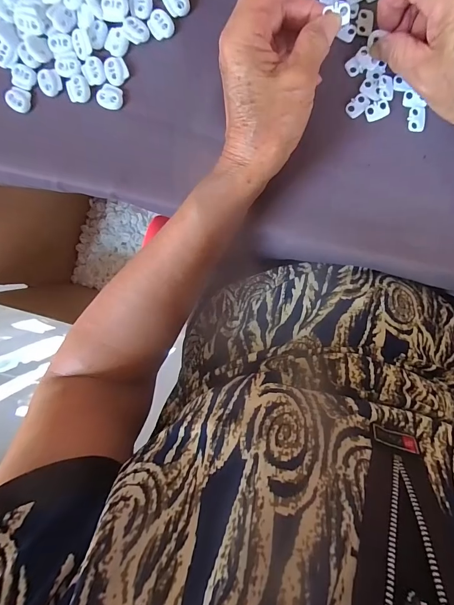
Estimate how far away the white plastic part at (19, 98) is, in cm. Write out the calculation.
Edges: (17, 87), (17, 112)
Actual size ≈ 2.3 cm
Apparent size = 112 - 87 = 25 px
Focal length ≈ 330 px
Distance = focal length · actual size / apparent size = 330 · 2.3 / 25 = 30.4 cm
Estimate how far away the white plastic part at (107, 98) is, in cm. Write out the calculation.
Edges: (95, 97), (123, 97)
Actual size ≈ 2.4 cm
Apparent size = 123 - 95 = 28 px
Distance = focal length · actual size / apparent size = 330 · 2.4 / 28 = 28.3 cm
